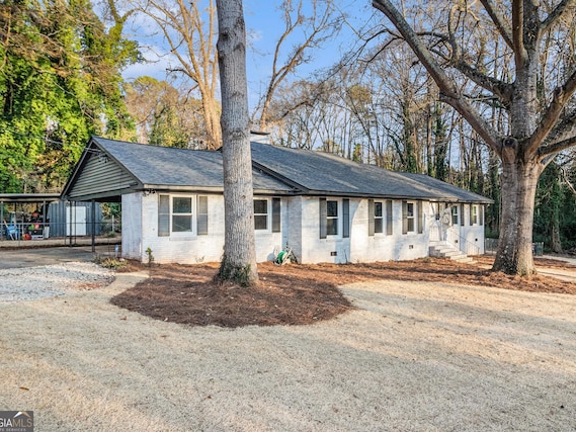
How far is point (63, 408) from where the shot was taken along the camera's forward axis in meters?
3.10

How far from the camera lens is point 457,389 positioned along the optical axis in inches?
145

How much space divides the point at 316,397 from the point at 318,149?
33159mm

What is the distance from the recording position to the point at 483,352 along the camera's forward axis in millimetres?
4757

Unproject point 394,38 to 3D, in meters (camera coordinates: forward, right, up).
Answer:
(11.78, 3.28, 5.47)

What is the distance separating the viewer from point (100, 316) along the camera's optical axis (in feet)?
19.8

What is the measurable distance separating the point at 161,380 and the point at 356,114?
29029mm

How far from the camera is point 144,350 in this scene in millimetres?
4538

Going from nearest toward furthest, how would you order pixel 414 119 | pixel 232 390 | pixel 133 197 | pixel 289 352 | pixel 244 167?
pixel 232 390
pixel 289 352
pixel 244 167
pixel 133 197
pixel 414 119

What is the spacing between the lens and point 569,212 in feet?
79.9

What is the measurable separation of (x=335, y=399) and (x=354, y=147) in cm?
3321

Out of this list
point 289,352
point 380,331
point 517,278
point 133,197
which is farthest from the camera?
point 133,197

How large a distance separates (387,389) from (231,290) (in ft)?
12.7

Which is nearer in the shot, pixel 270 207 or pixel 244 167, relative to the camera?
pixel 244 167

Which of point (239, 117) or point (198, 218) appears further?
point (198, 218)

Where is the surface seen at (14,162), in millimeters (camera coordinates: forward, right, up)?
(23151, -16326, 3209)

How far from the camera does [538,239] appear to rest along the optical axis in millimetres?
24280

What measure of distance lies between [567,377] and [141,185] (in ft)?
33.0

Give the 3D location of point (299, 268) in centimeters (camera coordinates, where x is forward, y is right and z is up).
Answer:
(1164, 34, -160)

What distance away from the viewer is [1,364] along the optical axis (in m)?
3.95

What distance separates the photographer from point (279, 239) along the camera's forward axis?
13.4 m

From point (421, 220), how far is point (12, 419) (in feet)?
52.7

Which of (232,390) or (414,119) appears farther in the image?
(414,119)
